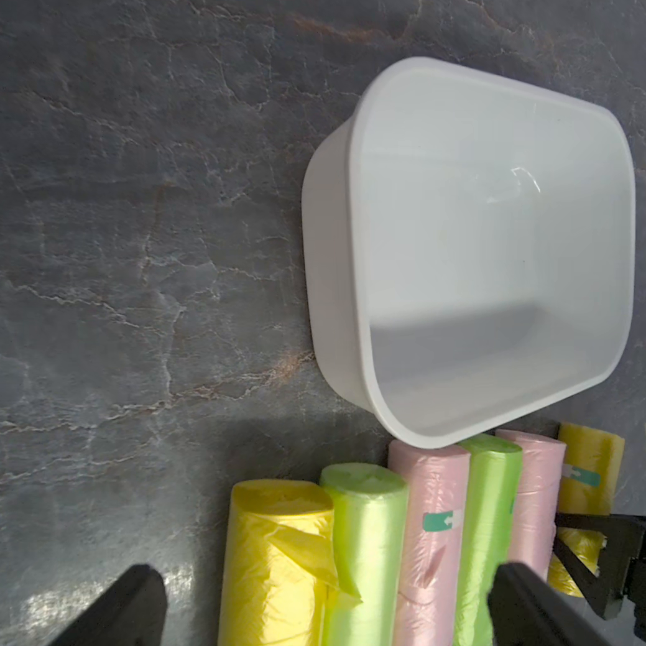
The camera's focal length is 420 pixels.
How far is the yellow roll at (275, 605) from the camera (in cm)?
19.6
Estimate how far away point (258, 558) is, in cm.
18.5
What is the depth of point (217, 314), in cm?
20.6
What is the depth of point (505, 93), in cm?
21.4
